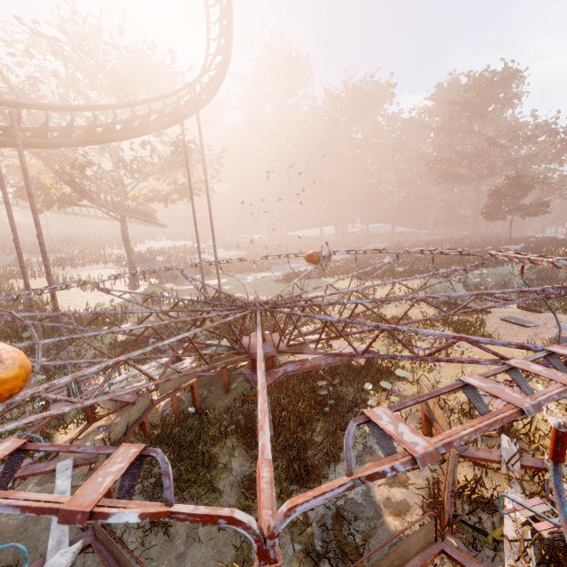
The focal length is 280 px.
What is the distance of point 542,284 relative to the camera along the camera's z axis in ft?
63.4

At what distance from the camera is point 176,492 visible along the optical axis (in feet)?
18.9

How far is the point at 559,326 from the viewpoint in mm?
4695

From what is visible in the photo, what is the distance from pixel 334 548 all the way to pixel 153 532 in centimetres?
337

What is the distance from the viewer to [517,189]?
34.6m

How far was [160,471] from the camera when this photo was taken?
6.29m

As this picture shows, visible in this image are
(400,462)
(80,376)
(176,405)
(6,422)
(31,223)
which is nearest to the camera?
(400,462)

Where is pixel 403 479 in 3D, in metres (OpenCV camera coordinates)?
(2.28, 3.73, 5.39)

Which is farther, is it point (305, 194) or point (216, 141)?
point (216, 141)

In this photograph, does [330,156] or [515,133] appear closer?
[515,133]

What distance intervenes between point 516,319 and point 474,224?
47.8m

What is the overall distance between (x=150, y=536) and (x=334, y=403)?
193 inches

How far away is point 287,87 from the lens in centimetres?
5828

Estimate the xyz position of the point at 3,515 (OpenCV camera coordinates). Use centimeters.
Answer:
(-548, 454, 555)

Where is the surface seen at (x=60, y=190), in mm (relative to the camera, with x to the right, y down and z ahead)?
(-15952, -6628, 20297)

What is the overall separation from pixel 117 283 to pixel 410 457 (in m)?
29.7

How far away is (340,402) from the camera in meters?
7.96

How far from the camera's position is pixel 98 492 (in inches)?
32.3

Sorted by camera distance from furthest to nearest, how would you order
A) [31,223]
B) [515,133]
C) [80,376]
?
[31,223], [515,133], [80,376]

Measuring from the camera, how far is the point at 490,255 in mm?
5848

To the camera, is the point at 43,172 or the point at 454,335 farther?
the point at 43,172

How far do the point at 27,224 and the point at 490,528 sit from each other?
238 feet

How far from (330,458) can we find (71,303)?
888 inches
